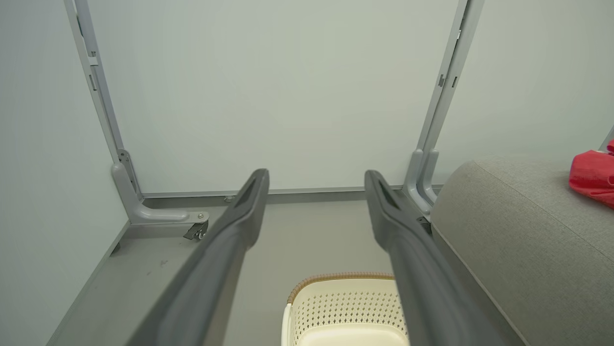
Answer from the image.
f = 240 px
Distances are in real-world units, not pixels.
- pixel 491,163–pixel 241,148 distance: 0.680 m.
- pixel 241,148 z distance from camera: 0.752 m.
- camera depth of pixel 347,97: 0.727 m.
- farther one between pixel 51,119 and pixel 545,86: Pixel 545,86.
- viewer distance to pixel 491,163: 0.572 m.
